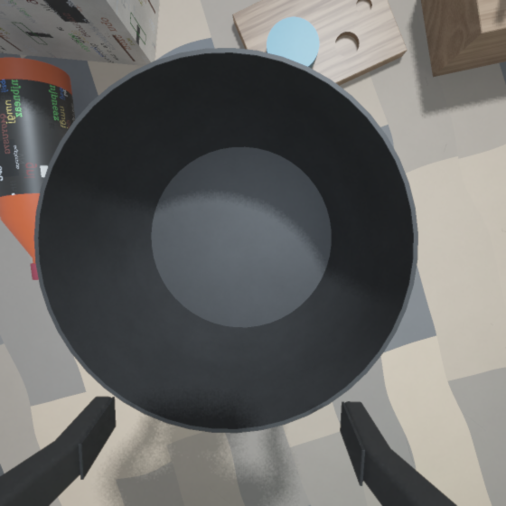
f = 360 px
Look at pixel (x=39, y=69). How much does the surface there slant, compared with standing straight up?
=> 43 degrees
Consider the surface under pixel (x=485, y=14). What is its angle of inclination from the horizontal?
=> 0 degrees
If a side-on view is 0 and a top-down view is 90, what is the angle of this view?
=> 85 degrees
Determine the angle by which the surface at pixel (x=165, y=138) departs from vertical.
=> 12 degrees
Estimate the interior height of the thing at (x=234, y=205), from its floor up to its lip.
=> 5.0 inches
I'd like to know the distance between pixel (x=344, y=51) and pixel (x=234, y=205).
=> 6.2 inches
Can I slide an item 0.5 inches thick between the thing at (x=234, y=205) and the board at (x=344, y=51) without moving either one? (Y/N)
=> Y
